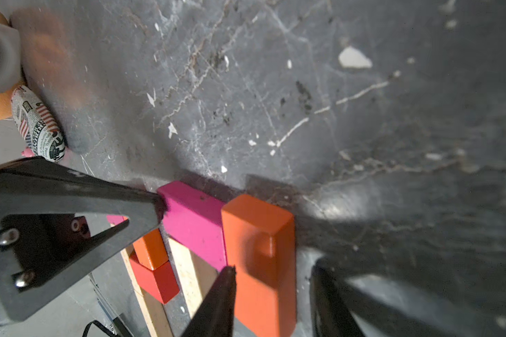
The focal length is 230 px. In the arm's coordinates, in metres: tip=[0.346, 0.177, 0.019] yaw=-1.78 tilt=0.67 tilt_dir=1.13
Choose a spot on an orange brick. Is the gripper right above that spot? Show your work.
Orange brick: at (261, 242)
Spot straight below the gripper: (277, 278)
Gap right in the picture: about -0.005 m
Gap up in the picture: about 0.016 m
Picture right, in the arm's axes = (cos(yaw), sin(yaw)) = (cos(-1.78), sin(-1.78)) = (-0.208, -0.978)
Picture up, in the arm's axes = (-sin(yaw), cos(yaw)) = (0.978, -0.208)
Move = gap right * picture right + gap up * picture up = -0.005 * (-0.208, -0.978) + 0.016 * (0.978, -0.208) = (0.017, 0.002) m
Goal = tip + move = (0.346, 0.177) + (0.017, 0.002) = (0.363, 0.179) m
Distance to move = sqrt(0.017^2 + 0.002^2) = 0.017 m
Lined up (within 0.02 m)? 0.017 < 0.02, so yes
